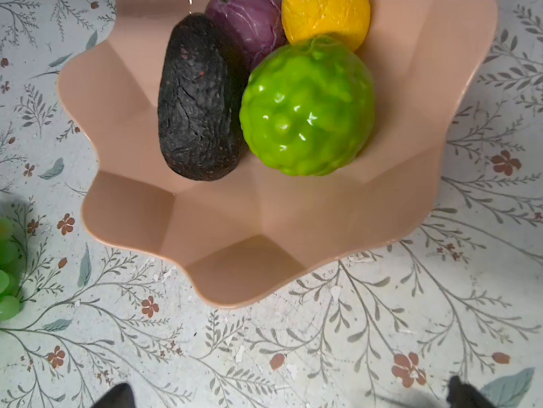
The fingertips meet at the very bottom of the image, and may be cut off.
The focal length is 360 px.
I need to move sideways to line up with the peach-pink fruit bowl at (259, 247), and the move is 18 millimetres to the left.
The peach-pink fruit bowl at (259, 247) lies ahead of the gripper tips, along the gripper axis, by 114 millimetres.
